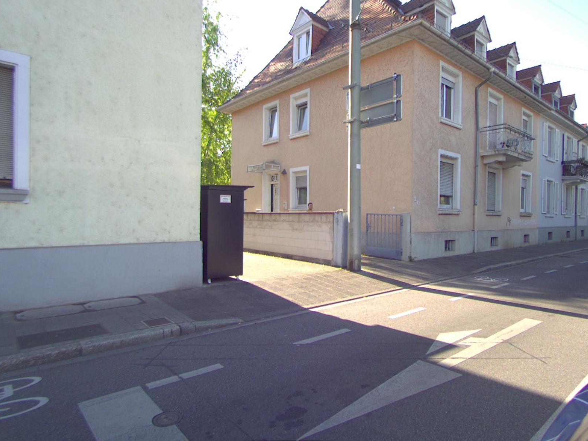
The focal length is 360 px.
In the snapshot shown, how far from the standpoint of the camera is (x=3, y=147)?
5314mm

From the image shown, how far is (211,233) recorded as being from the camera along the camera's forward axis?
7378 millimetres

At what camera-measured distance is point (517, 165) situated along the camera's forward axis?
18131mm

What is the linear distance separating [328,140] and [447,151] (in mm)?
4564

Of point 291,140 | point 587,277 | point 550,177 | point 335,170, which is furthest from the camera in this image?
point 550,177

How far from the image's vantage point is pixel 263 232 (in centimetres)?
1275

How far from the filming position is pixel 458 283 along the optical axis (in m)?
8.65

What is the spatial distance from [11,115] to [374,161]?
10699 mm

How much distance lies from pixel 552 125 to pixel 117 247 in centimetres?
2534

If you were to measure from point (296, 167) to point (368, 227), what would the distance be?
509 centimetres

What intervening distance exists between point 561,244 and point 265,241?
1641 centimetres

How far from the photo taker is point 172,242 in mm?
6791

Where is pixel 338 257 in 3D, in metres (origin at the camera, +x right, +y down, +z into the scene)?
(1.22, 0.98, 10.03)

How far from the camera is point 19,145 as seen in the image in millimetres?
5322

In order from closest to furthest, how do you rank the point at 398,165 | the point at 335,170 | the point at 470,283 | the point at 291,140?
the point at 470,283 < the point at 398,165 < the point at 335,170 < the point at 291,140

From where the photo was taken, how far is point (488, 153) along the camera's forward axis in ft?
51.3

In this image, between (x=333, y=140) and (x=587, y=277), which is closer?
(x=587, y=277)

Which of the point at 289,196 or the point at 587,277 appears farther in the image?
the point at 289,196

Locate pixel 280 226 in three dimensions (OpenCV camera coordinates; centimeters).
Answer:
(-45, 19, 1198)

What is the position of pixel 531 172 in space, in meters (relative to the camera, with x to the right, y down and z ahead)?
(12.68, -2.46, 19.58)

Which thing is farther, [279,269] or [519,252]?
[519,252]

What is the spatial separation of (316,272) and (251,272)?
1561 millimetres

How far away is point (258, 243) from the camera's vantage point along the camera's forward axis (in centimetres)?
1296
